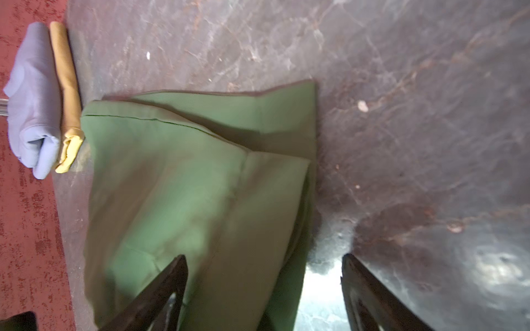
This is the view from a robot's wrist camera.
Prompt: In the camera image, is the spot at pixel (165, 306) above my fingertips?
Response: no

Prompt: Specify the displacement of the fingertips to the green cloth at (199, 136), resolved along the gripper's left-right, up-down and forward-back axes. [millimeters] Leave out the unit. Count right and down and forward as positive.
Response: [-47, -37, 79]

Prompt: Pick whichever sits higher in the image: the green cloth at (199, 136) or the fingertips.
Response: the green cloth at (199, 136)

